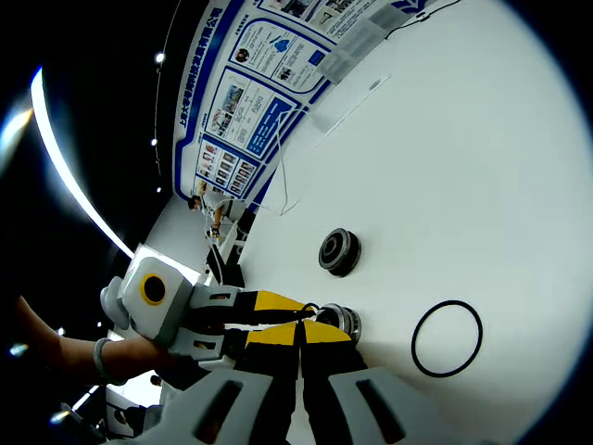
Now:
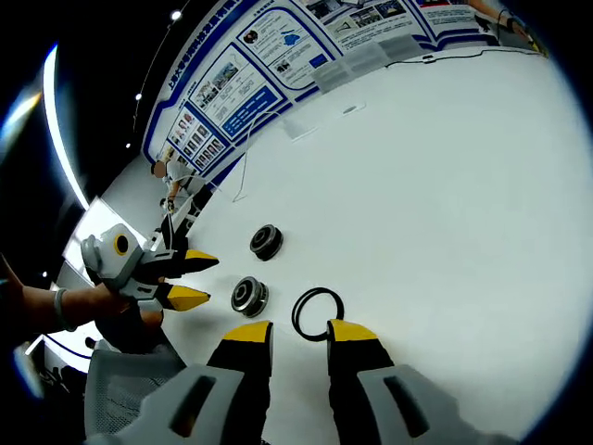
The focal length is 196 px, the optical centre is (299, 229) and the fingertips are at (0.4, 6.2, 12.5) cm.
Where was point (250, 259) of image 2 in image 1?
[323, 278]
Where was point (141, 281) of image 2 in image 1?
[197, 331]
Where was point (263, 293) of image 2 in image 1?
[354, 321]
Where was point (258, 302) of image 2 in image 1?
[351, 336]
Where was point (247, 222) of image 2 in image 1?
[308, 233]
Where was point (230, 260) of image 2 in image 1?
[298, 285]
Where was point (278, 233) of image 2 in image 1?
[353, 237]
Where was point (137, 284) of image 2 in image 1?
[192, 336]
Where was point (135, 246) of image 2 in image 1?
[177, 285]
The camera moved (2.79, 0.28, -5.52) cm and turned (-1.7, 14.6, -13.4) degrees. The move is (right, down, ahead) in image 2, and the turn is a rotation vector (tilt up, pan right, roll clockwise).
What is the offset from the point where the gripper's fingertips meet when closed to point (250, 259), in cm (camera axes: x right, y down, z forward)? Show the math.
Same point in image 1: (323, 278)
Lens distortion: too large to triangulate
Estimated depth ≈ 26.3 cm
Right of the camera ≈ -6.8 cm
Down from the camera ≈ 4.1 cm
Offset = (right, down, depth) - fingertips = (-6.8, 4.1, 26.3) - (0.4, 6.2, 12.5) = (-7.2, -2.1, 13.8) cm
Between the fingers? no
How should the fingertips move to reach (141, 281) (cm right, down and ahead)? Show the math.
Same point in image 1: (197, 331)
Lens distortion: too large to triangulate
Estimated depth ≈ 19.9 cm
Right of the camera ≈ -22.0 cm
Down from the camera ≈ 7.2 cm
Offset = (right, down, depth) - fingertips = (-22.0, 7.2, 19.9) - (0.4, 6.2, 12.5) = (-22.4, 1.0, 7.4) cm
Between the fingers? no
